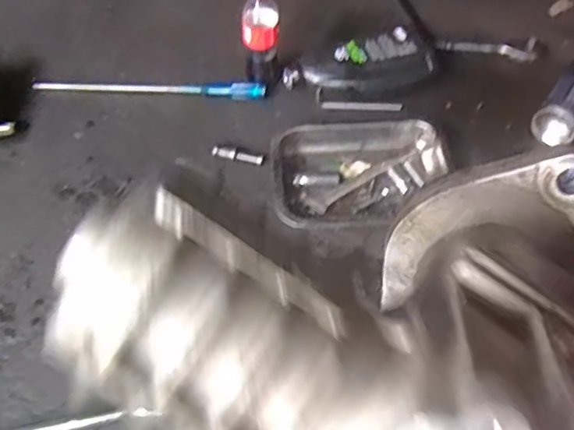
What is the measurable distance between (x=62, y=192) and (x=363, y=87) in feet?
1.605

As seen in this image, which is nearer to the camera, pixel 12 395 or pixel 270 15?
pixel 12 395

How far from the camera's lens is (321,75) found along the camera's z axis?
0.928 m

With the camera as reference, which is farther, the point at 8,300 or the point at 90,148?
the point at 90,148

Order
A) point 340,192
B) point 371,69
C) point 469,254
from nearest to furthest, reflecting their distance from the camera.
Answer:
point 469,254
point 340,192
point 371,69

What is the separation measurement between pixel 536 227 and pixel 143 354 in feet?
0.445

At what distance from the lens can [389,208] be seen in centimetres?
84.6

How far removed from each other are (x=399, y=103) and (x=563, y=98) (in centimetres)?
23.9

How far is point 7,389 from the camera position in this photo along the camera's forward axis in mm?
727

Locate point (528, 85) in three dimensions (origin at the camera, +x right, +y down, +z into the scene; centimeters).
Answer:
(38.9, -20.9, 96.0)

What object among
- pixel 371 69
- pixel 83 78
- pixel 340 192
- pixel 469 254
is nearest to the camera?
pixel 469 254

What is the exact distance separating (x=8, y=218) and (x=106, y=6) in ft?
1.541

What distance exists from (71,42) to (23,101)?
0.579ft

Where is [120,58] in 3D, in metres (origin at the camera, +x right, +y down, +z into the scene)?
(-0.298, -0.281, 1.052)

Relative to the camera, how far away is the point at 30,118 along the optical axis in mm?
956

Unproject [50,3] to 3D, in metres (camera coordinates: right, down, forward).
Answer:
(-0.475, -0.425, 1.178)

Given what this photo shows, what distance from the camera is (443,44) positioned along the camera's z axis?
103.4 centimetres

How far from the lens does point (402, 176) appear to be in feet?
2.843

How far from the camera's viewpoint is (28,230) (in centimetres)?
84.6

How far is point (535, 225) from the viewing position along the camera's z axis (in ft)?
0.601

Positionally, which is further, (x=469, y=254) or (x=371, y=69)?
(x=371, y=69)

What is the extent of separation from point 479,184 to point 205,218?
0.117 meters

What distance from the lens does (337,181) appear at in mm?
854
